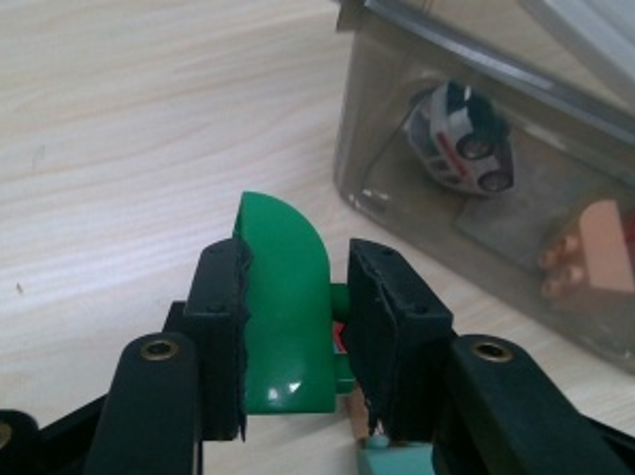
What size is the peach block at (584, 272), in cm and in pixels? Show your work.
Real size ≈ 4.1 cm
Edge pixels: (575, 225), (593, 311)
Size in the image = √((593 − 575)² + (311 − 225)²) = 88 px
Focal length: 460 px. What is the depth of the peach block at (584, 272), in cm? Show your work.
Depth = focal length × real size ÷ size in the image = 460 × 4.1 ÷ 88 = 21.4 cm
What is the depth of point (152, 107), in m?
0.28
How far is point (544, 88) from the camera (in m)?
0.13
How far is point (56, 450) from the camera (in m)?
0.06
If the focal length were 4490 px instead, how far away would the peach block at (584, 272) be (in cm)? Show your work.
Depth = focal length × real size ÷ size in the image = 4490 × 4.1 ÷ 88 = 209.2 cm
